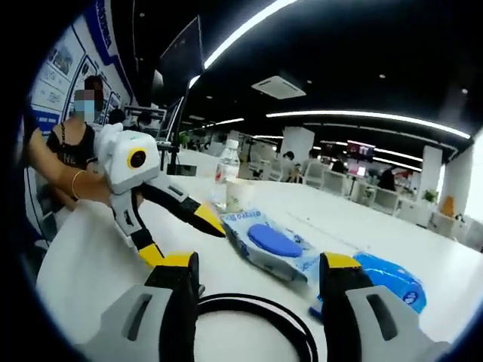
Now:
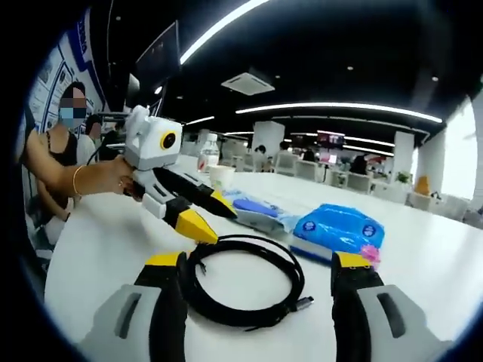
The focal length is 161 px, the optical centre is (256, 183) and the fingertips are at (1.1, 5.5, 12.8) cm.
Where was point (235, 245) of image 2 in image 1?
[237, 305]
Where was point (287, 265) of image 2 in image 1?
[297, 335]
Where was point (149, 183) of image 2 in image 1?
[121, 210]
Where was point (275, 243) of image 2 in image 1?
[286, 310]
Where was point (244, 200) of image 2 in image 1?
[264, 227]
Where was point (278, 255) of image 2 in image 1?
[286, 320]
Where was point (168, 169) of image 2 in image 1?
[150, 184]
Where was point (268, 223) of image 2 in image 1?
[287, 271]
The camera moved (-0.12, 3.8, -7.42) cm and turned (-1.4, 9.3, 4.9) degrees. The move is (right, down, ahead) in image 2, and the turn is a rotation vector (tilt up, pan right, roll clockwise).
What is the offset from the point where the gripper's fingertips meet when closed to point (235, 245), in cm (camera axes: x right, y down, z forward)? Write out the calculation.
Same point in image 1: (237, 305)
Lens distortion: too large to triangulate
Estimated depth ≈ 19.6 cm
Right of the camera ≈ -2.7 cm
Down from the camera ≈ 8.1 cm
Offset = (right, down, depth) − fingertips = (-2.7, 8.1, 19.6) − (1.1, 5.5, 12.8) = (-3.8, 2.6, 6.8) cm
Between the fingers? no
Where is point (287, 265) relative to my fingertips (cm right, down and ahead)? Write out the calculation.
Same point in image 1: (297, 335)
Lens distortion: too large to triangulate
Estimated depth ≈ 16.8 cm
Right of the camera ≈ 3.7 cm
Down from the camera ≈ 9.7 cm
Offset = (right, down, depth) − fingertips = (3.7, 9.7, 16.8) − (1.1, 5.5, 12.8) = (2.6, 4.2, 4.0) cm
Between the fingers? no
